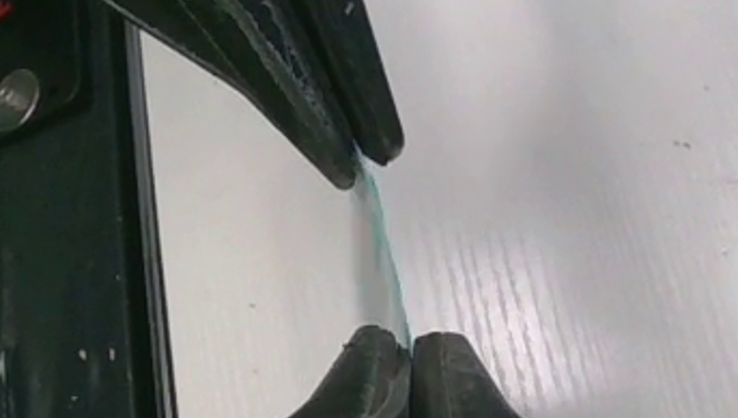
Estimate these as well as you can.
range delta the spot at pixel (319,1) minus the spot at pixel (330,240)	-6.8 inches
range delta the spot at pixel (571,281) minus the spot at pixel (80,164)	-4.7 inches
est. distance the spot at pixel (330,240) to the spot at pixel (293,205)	0.9 inches
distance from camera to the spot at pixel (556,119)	11.8 inches
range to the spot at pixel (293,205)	13.4 inches
